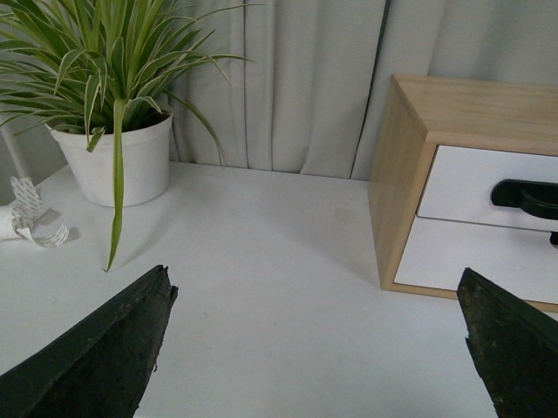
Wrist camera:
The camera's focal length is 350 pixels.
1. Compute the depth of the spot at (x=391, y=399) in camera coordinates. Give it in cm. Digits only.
32.3
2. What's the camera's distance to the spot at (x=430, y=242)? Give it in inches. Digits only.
15.1
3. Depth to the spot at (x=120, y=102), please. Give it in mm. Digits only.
433
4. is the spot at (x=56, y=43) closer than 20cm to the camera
No.
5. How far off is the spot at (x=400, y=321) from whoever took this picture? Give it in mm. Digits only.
397
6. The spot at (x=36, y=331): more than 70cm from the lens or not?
No.
